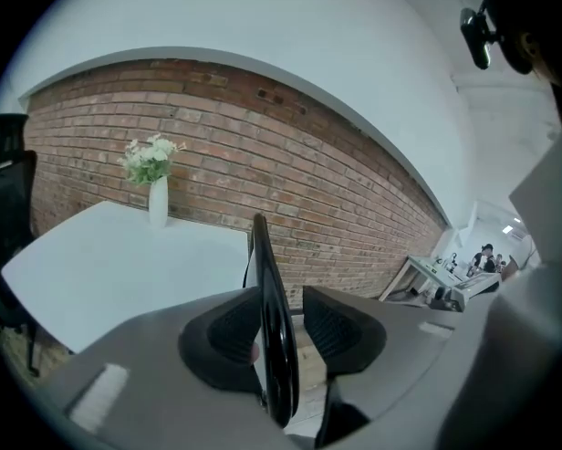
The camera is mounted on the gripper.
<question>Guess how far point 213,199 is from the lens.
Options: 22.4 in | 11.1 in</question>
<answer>22.4 in</answer>
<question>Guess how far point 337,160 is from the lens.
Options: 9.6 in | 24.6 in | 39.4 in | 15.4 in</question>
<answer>24.6 in</answer>
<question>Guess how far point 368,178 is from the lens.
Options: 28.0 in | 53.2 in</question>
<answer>28.0 in</answer>
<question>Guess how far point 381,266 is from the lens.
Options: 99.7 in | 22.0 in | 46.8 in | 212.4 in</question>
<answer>46.8 in</answer>
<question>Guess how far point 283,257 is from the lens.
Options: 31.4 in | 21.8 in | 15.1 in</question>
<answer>31.4 in</answer>
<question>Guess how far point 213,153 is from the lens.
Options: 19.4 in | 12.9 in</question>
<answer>19.4 in</answer>
